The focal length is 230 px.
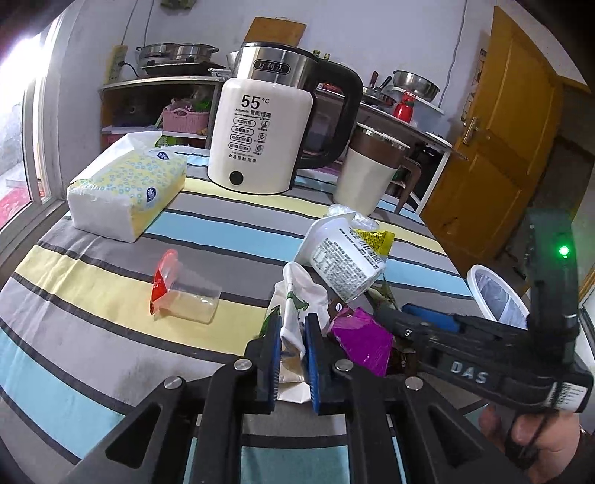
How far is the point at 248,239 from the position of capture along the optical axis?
23.3cm

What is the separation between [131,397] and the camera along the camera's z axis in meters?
0.091

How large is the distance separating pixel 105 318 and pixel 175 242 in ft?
0.335

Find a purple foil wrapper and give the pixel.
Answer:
[363,344]

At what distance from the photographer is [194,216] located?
23.9 centimetres

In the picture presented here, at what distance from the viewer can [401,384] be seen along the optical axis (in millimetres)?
64

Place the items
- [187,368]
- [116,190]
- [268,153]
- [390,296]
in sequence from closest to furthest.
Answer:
[187,368], [116,190], [390,296], [268,153]

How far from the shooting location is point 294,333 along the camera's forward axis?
0.104m

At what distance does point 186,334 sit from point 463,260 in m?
1.730

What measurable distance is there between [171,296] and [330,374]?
0.366 feet

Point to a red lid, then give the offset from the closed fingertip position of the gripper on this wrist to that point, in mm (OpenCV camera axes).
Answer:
[159, 285], offset (-79, -20, -14)

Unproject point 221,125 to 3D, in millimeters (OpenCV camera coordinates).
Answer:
(-102, -185, 264)

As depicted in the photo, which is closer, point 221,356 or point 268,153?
point 221,356

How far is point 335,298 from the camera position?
188 mm

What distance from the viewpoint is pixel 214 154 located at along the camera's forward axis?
29.4cm

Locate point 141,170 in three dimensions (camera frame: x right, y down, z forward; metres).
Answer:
(-0.158, -0.092, 0.184)

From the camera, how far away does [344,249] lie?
17.8 centimetres

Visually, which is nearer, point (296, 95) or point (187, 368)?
point (187, 368)

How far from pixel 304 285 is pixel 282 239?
11.3cm
